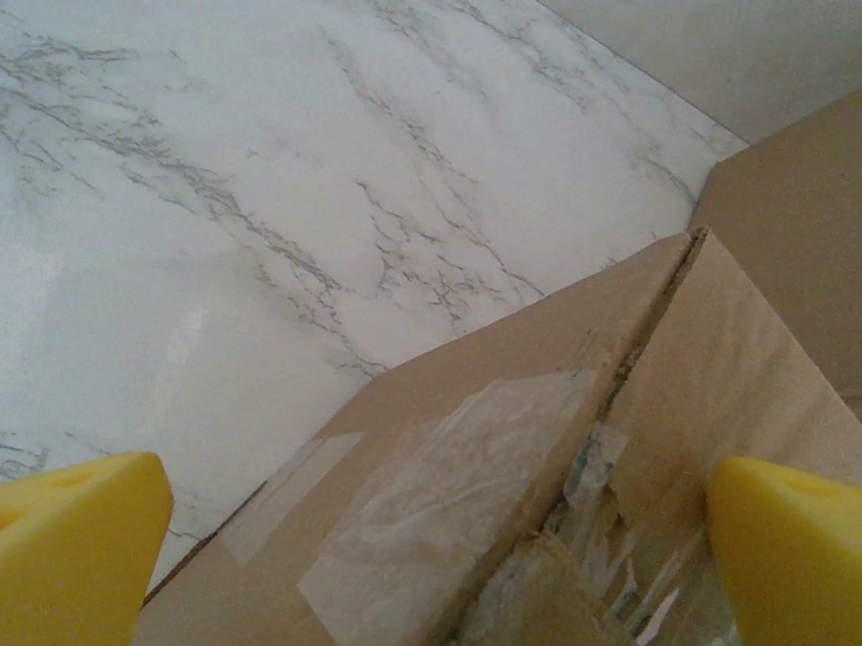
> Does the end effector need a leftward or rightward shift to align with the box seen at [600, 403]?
Right.
